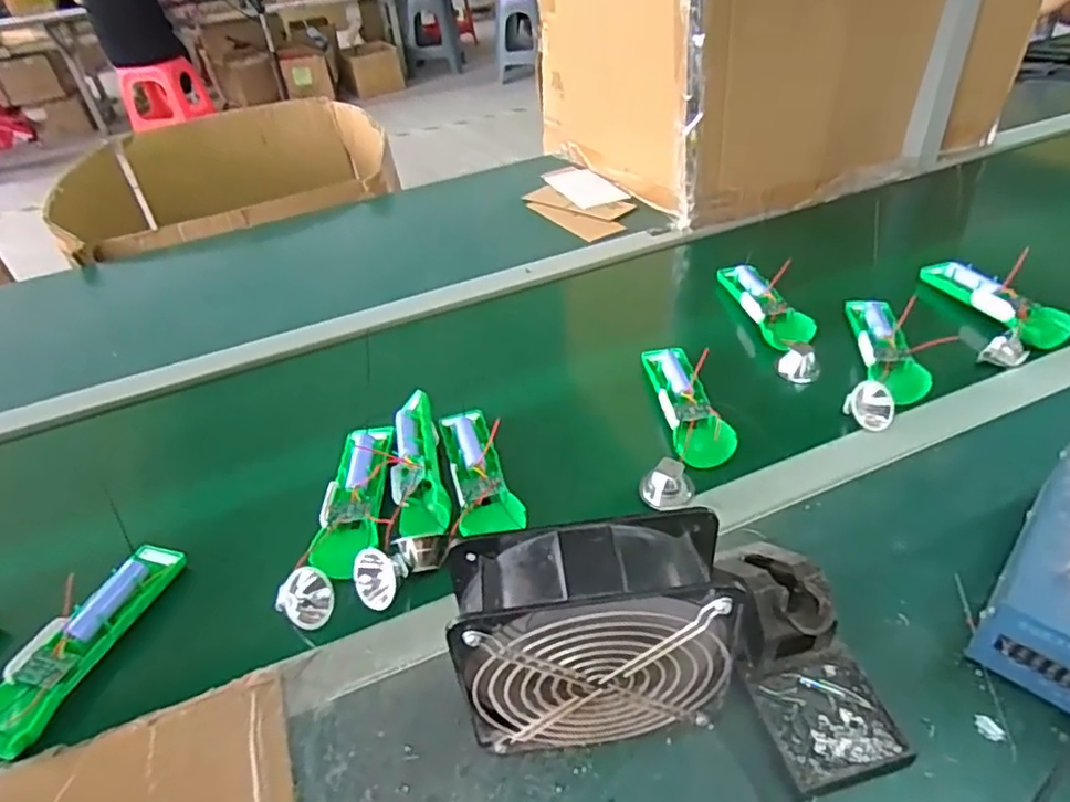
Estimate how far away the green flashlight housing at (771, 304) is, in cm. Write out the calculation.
Opposite edges: (723, 268), (809, 344)
Real size ≈ 12.6 cm
Size in pixels = √((809 − 723)² + (344 − 268)²) = 115 px
Focal length ≈ 670 px
Distance from the camera = focal length × real size / size in pixels = 670 × 12.6 / 115 = 73.4 cm
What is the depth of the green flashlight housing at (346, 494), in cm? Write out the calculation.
Opposite edges: (374, 428), (335, 580)
Real size ≈ 13.6 cm
Size in pixels = √((374 − 335)² + (580 − 428)²) = 157 px
Distance from the camera = focal length × real size / size in pixels = 670 × 13.6 / 157 = 58.0 cm
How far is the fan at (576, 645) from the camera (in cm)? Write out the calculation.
Opposite edges: (446, 630), (740, 630)
Real size ≈ 16.8 cm
Size in pixels = 740 − 446 = 294 px
Distance from the camera = focal length × real size / size in pixels = 670 × 16.8 / 294 = 38.3 cm
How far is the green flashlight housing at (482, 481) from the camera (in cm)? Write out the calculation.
Opposite edges: (470, 410), (493, 534)
Real size ≈ 11.0 cm
Size in pixels = √((493 − 470)² + (534 − 410)²) = 126 px
Distance from the camera = focal length × real size / size in pixels = 670 × 11.0 / 126 = 58.5 cm
